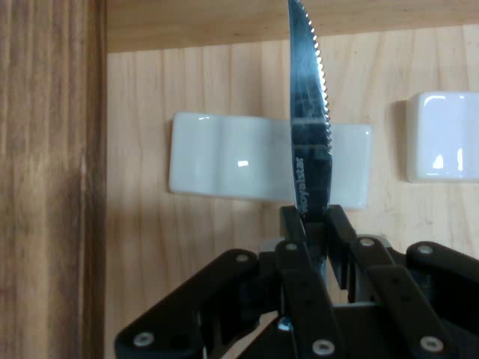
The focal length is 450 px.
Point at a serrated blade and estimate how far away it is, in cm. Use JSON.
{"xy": [310, 119], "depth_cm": 17.9}
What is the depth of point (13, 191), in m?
0.15
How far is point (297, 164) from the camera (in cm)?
18.5
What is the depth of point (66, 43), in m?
0.15
